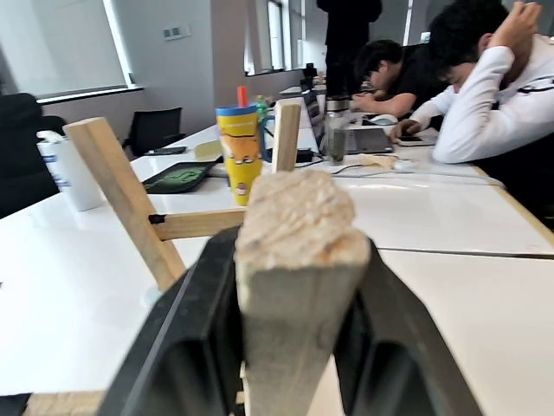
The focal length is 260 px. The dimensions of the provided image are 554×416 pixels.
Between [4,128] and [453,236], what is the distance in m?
1.99

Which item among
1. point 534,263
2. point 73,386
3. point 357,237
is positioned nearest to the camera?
point 357,237

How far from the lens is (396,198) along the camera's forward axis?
1.841 feet

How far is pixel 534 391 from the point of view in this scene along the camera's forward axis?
22.0cm

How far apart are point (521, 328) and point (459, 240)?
162 millimetres

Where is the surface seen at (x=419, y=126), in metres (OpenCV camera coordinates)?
(0.487, -0.330, 0.937)

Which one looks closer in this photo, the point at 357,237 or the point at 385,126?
the point at 357,237

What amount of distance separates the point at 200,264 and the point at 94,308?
388 mm

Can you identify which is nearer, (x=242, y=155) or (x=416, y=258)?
(x=416, y=258)

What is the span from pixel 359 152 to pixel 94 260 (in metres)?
0.74

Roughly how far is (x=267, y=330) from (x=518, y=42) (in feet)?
2.95

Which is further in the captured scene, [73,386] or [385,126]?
[385,126]

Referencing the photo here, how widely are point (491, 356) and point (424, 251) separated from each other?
0.17 m

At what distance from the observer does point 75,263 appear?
45.5cm

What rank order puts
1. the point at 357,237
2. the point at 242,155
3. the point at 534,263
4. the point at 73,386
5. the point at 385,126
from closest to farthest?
the point at 357,237, the point at 73,386, the point at 534,263, the point at 242,155, the point at 385,126

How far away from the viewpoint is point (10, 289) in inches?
15.95

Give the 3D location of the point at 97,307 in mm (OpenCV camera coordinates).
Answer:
(-249, 117, 356)

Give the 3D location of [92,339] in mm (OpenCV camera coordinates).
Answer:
(-224, 141, 312)

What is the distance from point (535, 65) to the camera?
621 mm

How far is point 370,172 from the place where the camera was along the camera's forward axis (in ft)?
2.31

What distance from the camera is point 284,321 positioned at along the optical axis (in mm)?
62

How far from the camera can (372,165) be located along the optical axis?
0.73 m

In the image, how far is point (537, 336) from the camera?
0.26 meters
